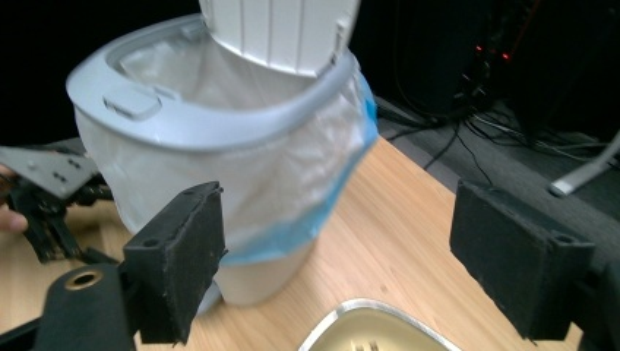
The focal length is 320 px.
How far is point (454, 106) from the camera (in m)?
1.679
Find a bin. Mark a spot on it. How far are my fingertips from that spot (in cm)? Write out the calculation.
Where the fingertips would meet: at (334, 199), depth ≈ 11.2 cm
Bin: at (227, 160), depth ≈ 19.1 cm
Forward = object depth - fingertip depth = 19.1 - 11.2 = 7.9 cm
Right of the fingertips ≈ -5.8 cm
Down from the fingertips ≈ -1.8 cm
Straight-line distance = sqrt(forward^2 + right^2 + down^2) = sqrt(7.9^2 + (-5.8)^2 + (-1.8)^2) = 10.0 cm
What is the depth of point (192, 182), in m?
0.198
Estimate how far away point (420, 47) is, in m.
1.534
